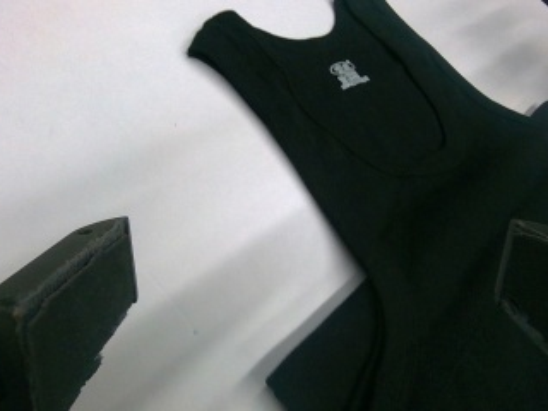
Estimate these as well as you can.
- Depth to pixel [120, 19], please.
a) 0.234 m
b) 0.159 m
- a
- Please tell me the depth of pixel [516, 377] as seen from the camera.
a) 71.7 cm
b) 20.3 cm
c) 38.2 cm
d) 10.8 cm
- b
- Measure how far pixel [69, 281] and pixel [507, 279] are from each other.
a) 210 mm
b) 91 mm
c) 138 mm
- b
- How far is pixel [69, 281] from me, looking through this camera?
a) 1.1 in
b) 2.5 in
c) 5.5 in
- b
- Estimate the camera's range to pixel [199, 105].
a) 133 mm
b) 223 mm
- b
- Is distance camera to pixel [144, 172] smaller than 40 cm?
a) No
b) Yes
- b
